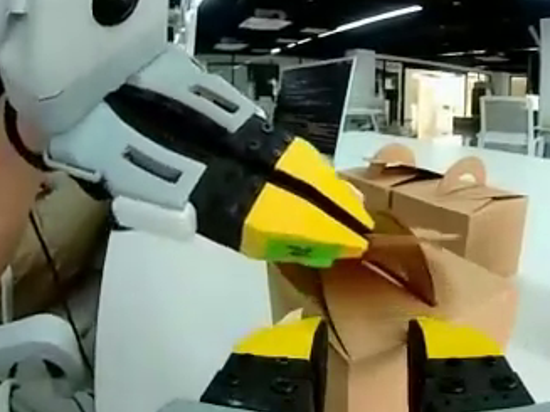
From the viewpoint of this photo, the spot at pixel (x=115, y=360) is 0.22 m away.
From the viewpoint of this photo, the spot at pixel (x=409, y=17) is 4.44 m away.
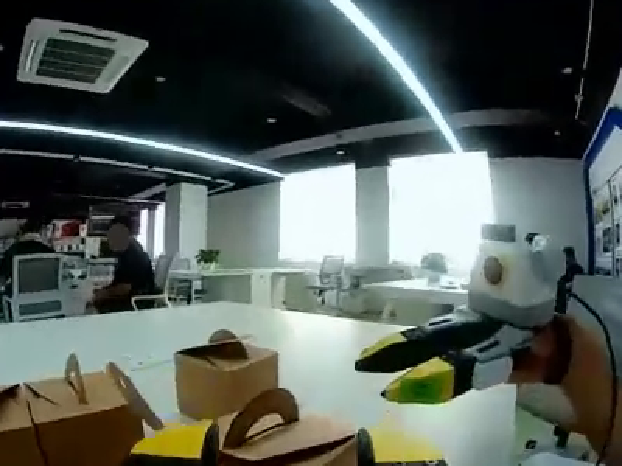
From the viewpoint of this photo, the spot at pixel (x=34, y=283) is 1.81 m away.
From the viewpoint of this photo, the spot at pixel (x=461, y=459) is 0.26 m away.
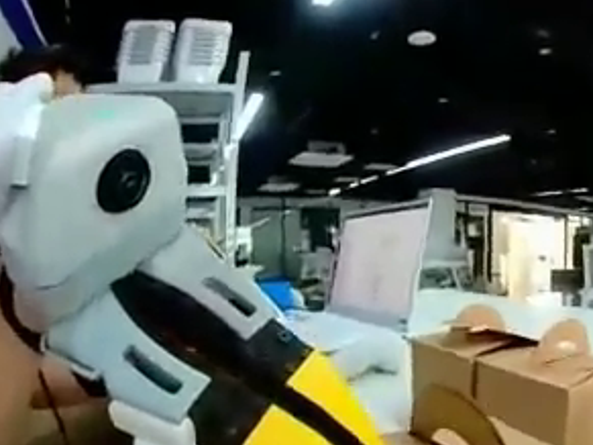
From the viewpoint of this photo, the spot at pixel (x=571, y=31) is 2.56 m away.
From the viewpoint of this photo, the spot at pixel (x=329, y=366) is 0.15 m away.
